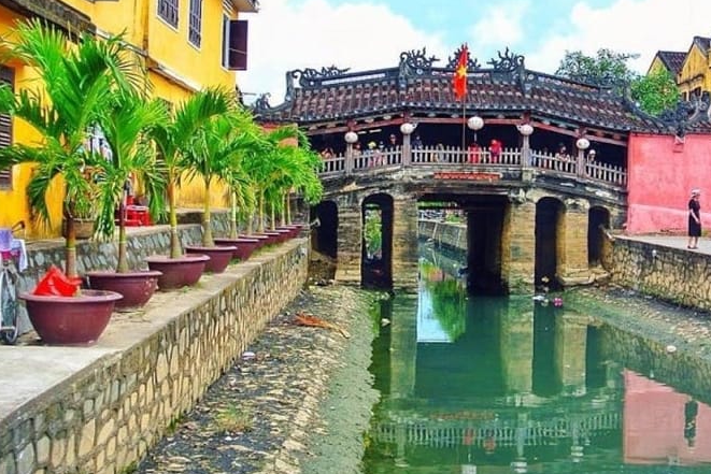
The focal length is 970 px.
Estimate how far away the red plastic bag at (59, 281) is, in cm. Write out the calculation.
Edge pixels: (32, 290), (80, 290)
Physical span ≈ 28.1 cm
Span in pixels = 80 − 32 = 48 px
Distance from the camera = focal length × physical span ÷ span in pixels = 970 × 28.1 ÷ 48 = 567.9 cm
